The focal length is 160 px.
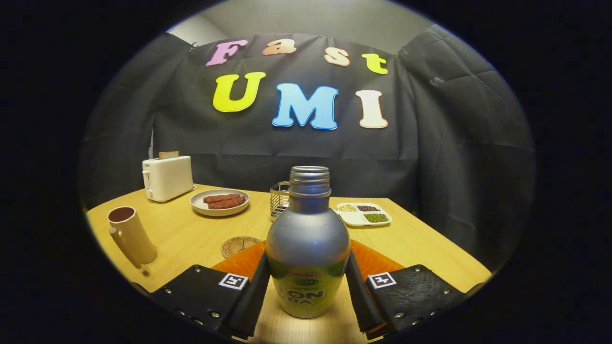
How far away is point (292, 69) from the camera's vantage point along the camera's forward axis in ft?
2.29

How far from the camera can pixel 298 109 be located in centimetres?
73.4

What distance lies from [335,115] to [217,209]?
719 mm

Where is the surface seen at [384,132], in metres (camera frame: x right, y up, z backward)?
(0.408, 0.289, -0.761)

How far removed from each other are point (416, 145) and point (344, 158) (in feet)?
1.43

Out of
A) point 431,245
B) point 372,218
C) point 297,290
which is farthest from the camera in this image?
point 372,218

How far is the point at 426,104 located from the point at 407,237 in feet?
2.74

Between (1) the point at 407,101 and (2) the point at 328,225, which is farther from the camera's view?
(1) the point at 407,101

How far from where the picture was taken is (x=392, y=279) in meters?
0.06

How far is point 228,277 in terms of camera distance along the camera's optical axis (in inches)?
2.64

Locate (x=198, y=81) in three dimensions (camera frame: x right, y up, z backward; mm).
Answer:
(-765, 762, -647)

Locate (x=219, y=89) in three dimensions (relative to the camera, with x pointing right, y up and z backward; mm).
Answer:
(-546, 620, -680)

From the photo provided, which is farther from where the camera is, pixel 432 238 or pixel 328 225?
pixel 432 238

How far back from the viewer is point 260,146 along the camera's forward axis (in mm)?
744

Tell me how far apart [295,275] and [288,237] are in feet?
0.12

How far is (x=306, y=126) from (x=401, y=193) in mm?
654

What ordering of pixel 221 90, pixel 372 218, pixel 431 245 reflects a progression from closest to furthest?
pixel 431 245 → pixel 372 218 → pixel 221 90

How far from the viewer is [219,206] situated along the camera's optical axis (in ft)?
1.29

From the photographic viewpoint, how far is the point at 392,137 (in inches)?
29.95

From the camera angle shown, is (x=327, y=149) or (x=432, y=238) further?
(x=327, y=149)

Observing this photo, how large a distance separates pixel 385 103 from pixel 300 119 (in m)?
0.51

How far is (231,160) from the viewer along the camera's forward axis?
0.74 m

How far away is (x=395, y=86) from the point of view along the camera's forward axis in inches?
28.31
